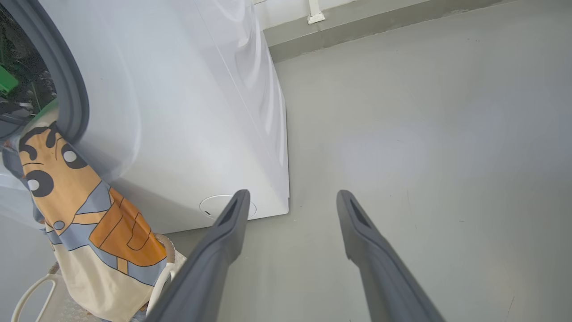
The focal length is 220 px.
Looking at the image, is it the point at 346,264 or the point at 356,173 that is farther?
the point at 356,173

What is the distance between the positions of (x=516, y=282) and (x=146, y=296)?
0.530 m

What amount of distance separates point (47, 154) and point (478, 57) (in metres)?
0.905

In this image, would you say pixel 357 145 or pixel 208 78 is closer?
pixel 208 78

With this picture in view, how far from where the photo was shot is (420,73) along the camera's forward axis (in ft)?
1.922

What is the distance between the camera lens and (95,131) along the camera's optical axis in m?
0.271

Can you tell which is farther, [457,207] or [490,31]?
[490,31]

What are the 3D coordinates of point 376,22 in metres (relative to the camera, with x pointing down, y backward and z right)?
(-0.466, -0.741, 0.308)

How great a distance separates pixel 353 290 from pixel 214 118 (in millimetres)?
316

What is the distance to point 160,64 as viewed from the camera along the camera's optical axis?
0.631ft

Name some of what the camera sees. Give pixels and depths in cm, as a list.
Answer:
- washing machine (178, 111): 23.0 cm
- grey gasket (67, 85): 22.0 cm

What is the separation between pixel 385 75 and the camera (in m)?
0.621

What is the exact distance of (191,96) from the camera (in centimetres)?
21.8

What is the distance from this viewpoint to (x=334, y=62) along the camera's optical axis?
734mm

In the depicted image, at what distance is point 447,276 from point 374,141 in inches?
11.13

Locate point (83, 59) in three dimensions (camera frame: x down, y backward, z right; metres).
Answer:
(-0.096, -0.204, -0.199)

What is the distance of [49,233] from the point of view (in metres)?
0.285

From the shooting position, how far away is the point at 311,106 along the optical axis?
63.0 centimetres
